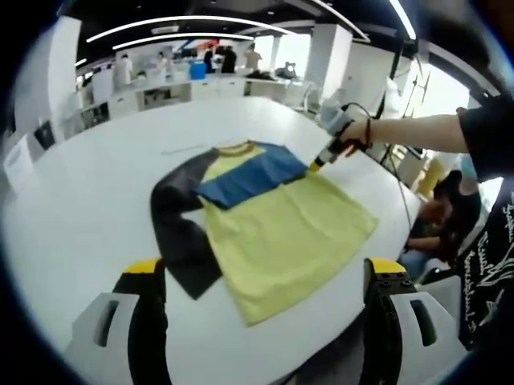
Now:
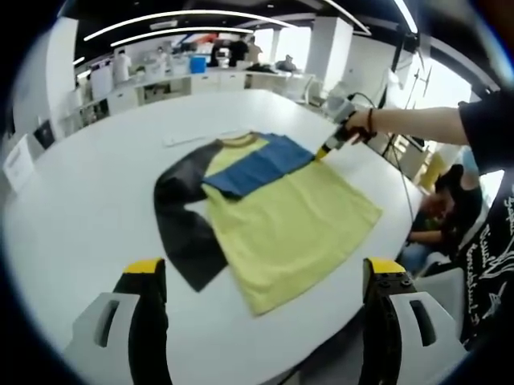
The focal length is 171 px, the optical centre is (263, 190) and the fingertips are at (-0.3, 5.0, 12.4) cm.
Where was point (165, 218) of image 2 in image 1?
[162, 227]
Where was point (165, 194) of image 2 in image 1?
[161, 202]
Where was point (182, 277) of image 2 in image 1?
[180, 286]
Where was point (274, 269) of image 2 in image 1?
[268, 280]
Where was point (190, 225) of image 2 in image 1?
[187, 234]
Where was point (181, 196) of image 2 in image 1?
[178, 204]
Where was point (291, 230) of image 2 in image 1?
[285, 241]
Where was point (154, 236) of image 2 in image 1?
[151, 243]
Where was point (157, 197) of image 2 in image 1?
[154, 205]
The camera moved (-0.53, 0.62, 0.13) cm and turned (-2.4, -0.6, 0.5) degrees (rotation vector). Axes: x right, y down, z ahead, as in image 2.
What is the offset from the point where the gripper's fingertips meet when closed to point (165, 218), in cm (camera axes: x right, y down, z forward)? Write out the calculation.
Same point in image 1: (162, 227)
Lens distortion: too large to triangulate
Depth ≈ 26.5 cm
Right of the camera ≈ -17.5 cm
Down from the camera ≈ 5.1 cm
From the fingertips = (right, down, depth) - fingertips = (-17.5, 5.1, 26.5) - (-0.3, 5.0, 12.4) = (-17.2, 0.1, 14.1) cm
Between the fingers? no
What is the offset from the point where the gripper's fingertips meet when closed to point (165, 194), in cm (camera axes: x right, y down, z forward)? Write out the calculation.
Same point in image 1: (161, 202)
Lens distortion: too large to triangulate
Depth ≈ 28.8 cm
Right of the camera ≈ -18.8 cm
Down from the camera ≈ 0.8 cm
From the fingertips = (right, down, depth) - fingertips = (-18.8, 0.8, 28.8) - (-0.3, 5.0, 12.4) = (-18.5, -4.2, 16.4) cm
Between the fingers? no
